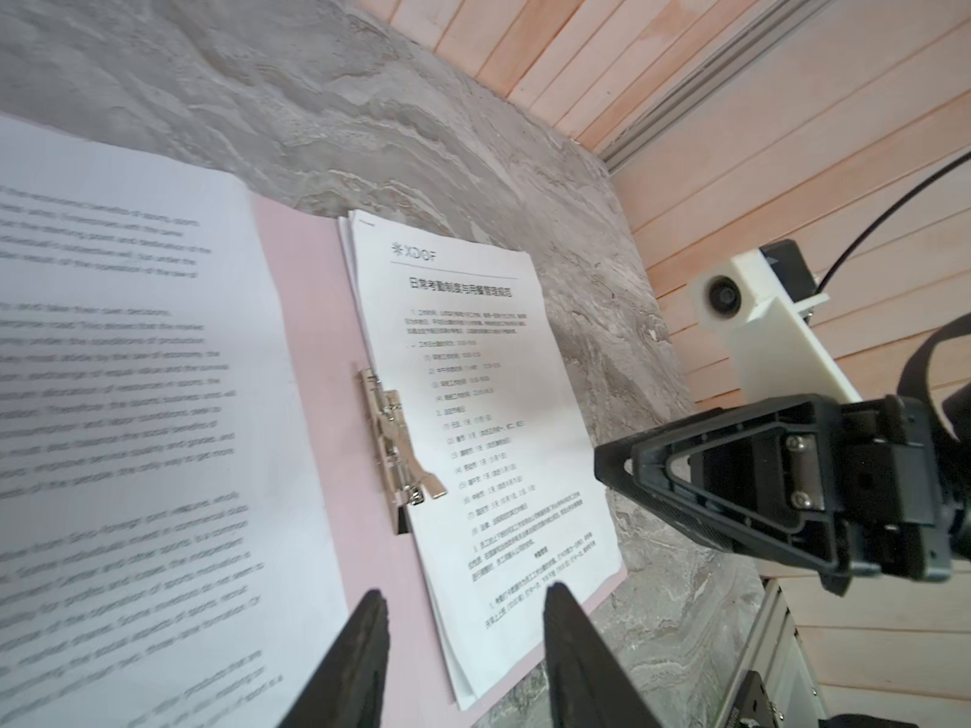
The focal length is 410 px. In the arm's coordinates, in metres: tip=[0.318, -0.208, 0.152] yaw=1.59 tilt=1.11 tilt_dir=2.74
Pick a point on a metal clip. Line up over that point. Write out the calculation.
Metal clip: pixel (410, 481)
Going straight down, the gripper lands at: (276, 612)
Gap right in the picture ≈ 0.066 m
Gap up in the picture ≈ 0.066 m
Picture right, in the arm's axes = (cos(yaw), sin(yaw)) = (cos(1.59), sin(1.59)) = (-0.019, 1.000)
Picture up, in the arm's axes = (-sin(yaw), cos(yaw)) = (-1.000, -0.019)
Move = gap right * picture right + gap up * picture up = 0.066 * (-0.019, 1.000) + 0.066 * (-1.000, -0.019) = (-0.067, 0.065) m
New position = tip + move = (0.318, -0.208) + (-0.067, 0.065) = (0.251, -0.143) m
Length of the move = sqrt((-0.067)^2 + 0.065^2) = 0.093 m
Lined up before the move (within 0.02 m)? 0.093 >= 0.02, so no
